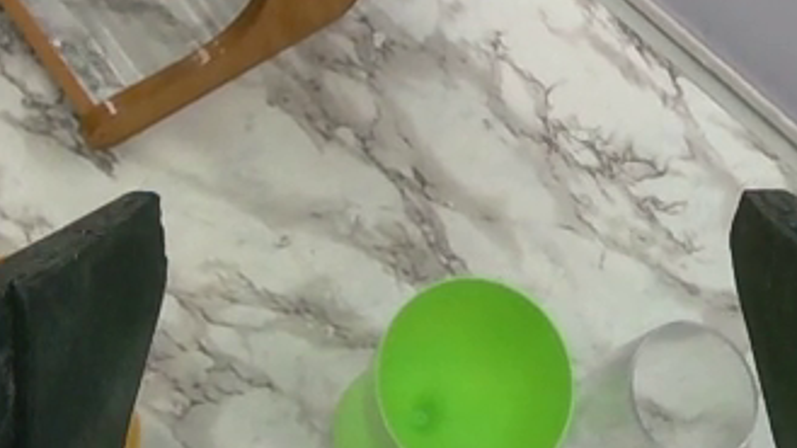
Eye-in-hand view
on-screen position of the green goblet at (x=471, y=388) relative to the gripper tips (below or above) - Below.
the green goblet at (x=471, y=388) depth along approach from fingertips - 9.8 centimeters.
